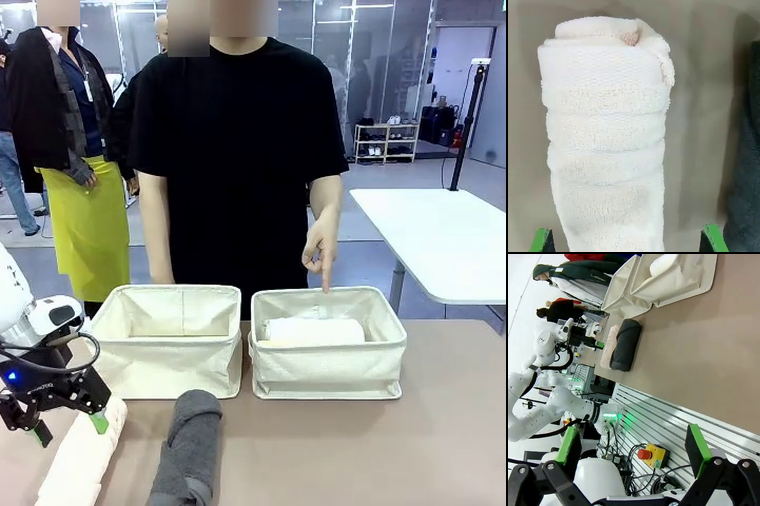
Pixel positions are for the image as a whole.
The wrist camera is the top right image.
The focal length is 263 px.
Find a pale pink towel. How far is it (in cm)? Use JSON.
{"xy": [606, 163], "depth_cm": 14.1}
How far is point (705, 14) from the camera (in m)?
0.183
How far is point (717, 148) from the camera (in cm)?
23.5
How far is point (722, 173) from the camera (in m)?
0.248
